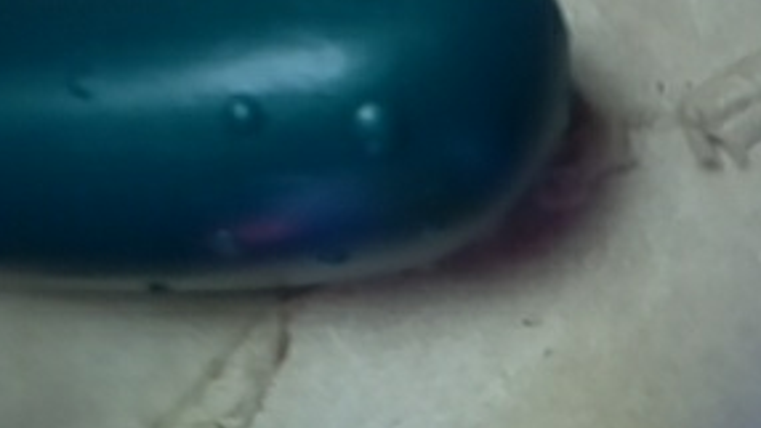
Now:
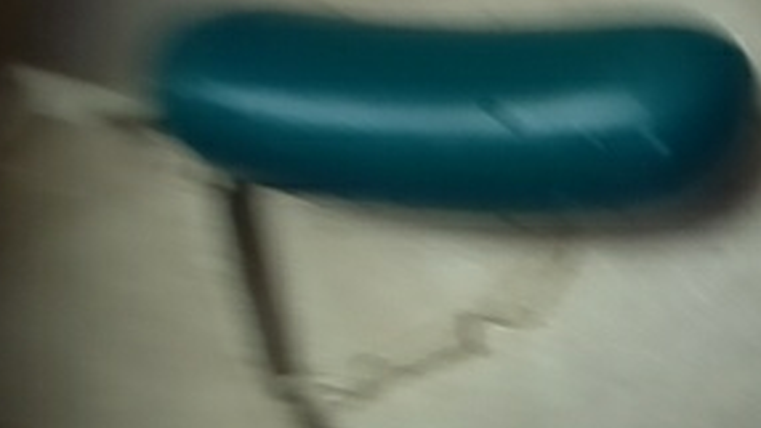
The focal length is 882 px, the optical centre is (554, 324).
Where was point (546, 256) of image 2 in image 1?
[259, 344]
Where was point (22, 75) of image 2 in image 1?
out of view
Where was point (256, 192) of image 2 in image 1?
out of view
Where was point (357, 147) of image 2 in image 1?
out of view
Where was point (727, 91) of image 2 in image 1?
[506, 30]
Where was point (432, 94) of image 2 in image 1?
out of view
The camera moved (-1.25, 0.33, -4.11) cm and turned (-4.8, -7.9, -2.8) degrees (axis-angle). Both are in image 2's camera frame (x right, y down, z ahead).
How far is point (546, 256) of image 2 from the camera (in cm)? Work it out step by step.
In image 1: (259, 344)
Lens distortion: small
Corrected for the turn = (259, 344) rotated by (4.8, 7.9, 2.8) degrees = (390, 259)
Parallax in x = 390 - 546 = -156 px
Pixels from centre = 390 - 554 = -164 px
Depth = (focal length · move right - pixels from centre · move ahead) / parallax = (882 · (-1.25) - (-164) · (-4.11)) / (-156) = (-1102.5 - 674.04) / (-156) = -1776.54 / (-156) = 11.4 cm
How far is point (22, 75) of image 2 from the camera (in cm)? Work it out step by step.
In image 1: out of view, so can't triangulate
Estimated depth ≈ 13.1 cm
